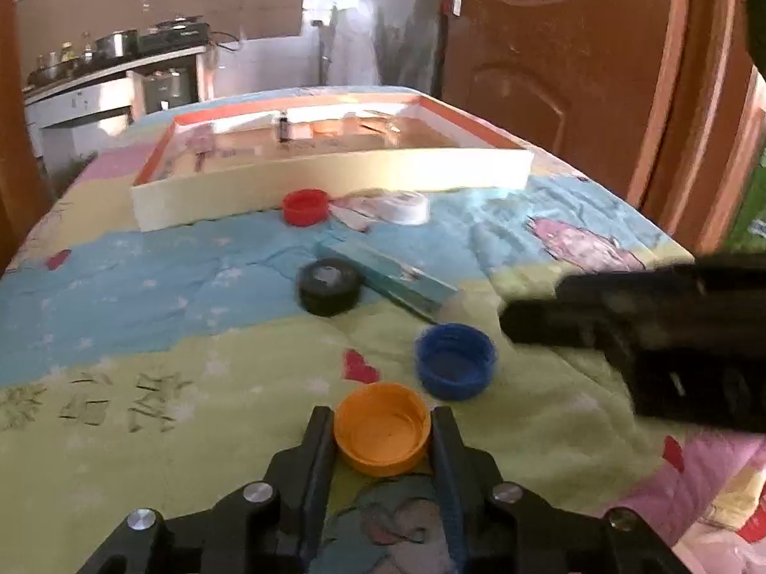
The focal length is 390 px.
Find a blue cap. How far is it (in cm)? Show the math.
Location: (457, 356)
Edges: (416, 362), (496, 362)
Size in pixels = 496 − 416 = 80 px
True size ≈ 3.0 cm
Distance = focal length × true size / size in pixels = 390 × 3.0 / 80 = 14.6 cm
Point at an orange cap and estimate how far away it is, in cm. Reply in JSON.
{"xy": [383, 422], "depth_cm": 11.9}
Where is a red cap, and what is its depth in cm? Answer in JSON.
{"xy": [305, 207], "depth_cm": 23.8}
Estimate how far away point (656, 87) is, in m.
0.428
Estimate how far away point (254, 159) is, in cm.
30.2
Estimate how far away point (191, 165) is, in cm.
29.3
